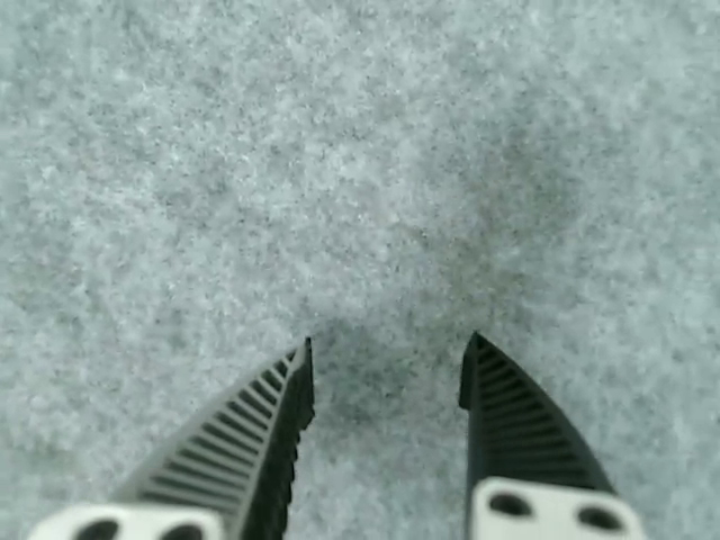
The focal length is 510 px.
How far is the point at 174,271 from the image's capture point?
13.6 centimetres

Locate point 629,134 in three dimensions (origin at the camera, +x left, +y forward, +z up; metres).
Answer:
(-0.087, 0.165, 0.044)

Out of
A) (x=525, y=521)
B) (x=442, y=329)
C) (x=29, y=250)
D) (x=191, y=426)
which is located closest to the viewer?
(x=525, y=521)

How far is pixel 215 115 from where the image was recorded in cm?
13.9

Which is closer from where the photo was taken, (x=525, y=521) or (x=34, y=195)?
(x=525, y=521)

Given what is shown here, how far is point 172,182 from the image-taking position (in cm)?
13.6

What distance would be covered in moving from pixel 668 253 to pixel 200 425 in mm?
155

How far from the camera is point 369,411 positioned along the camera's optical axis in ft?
0.481

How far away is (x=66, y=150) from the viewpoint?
131 millimetres

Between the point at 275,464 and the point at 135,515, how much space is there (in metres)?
0.026

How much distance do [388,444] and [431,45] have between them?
0.119 m

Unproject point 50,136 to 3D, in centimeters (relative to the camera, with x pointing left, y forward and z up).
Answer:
(7.9, 13.0, 3.4)

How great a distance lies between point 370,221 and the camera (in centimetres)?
14.7

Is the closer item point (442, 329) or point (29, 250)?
point (29, 250)

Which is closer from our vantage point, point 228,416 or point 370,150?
point 228,416

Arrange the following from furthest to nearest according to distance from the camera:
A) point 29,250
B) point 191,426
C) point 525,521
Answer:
point 29,250 > point 191,426 > point 525,521

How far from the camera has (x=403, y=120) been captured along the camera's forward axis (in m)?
0.150

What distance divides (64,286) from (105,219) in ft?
0.065

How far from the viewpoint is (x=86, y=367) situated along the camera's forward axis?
0.434 ft

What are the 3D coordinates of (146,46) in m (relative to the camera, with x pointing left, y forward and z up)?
(0.056, 0.135, 0.059)

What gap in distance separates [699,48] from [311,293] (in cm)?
15.5

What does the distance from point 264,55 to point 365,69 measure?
2.9 cm

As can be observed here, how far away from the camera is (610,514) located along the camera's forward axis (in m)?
0.069
